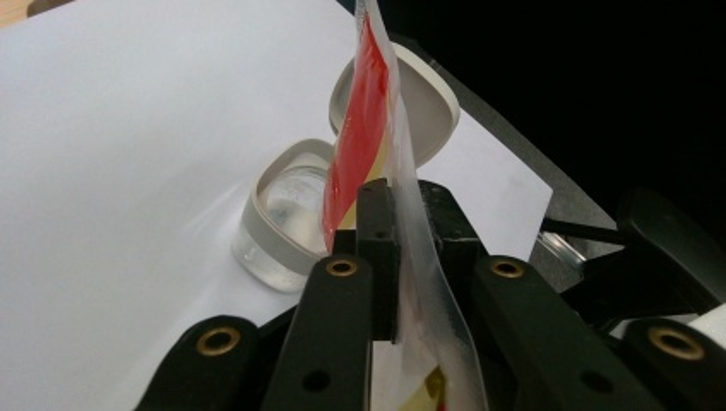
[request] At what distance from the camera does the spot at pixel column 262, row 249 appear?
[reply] 9.3 inches.
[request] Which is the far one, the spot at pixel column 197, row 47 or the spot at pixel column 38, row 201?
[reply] The spot at pixel column 197, row 47.
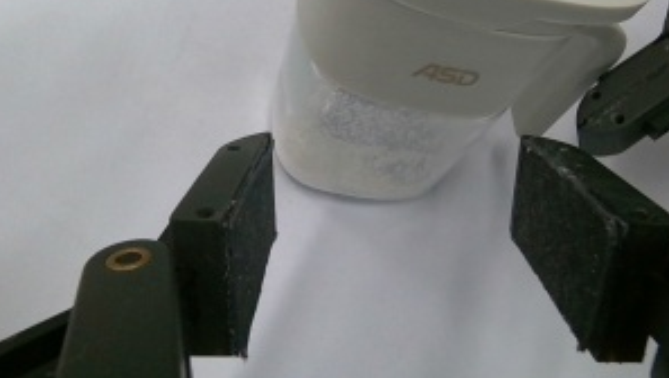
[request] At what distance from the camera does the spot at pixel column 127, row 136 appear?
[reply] 7.5 inches.
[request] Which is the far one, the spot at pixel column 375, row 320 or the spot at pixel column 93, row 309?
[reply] The spot at pixel column 375, row 320.
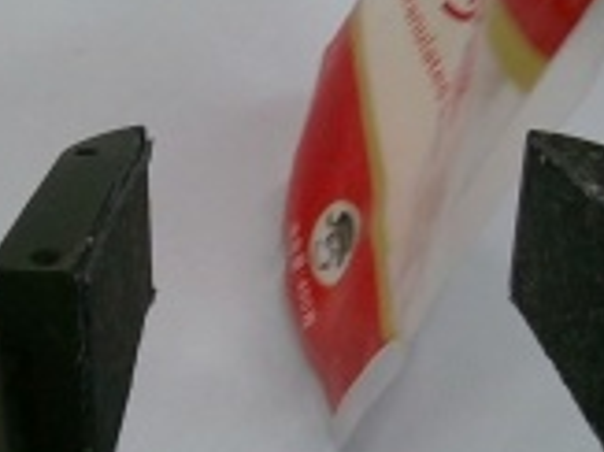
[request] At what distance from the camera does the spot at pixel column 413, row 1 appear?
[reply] 7.7 inches.
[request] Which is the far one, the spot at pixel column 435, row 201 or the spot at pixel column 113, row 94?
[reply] The spot at pixel column 113, row 94.
